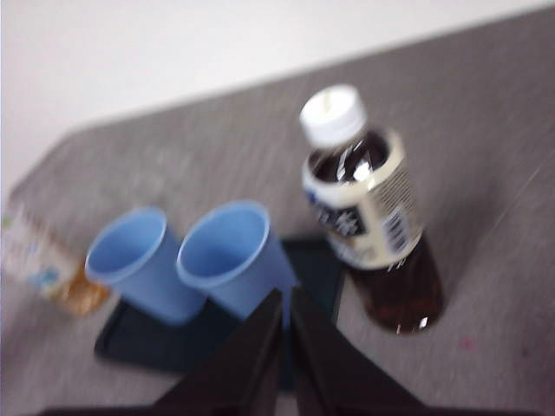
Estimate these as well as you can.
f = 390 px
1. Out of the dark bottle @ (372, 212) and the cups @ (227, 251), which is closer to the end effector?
the dark bottle
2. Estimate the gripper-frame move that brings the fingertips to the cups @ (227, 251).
left by 2.1 inches, then down by 3.8 inches, then forward by 8.5 inches
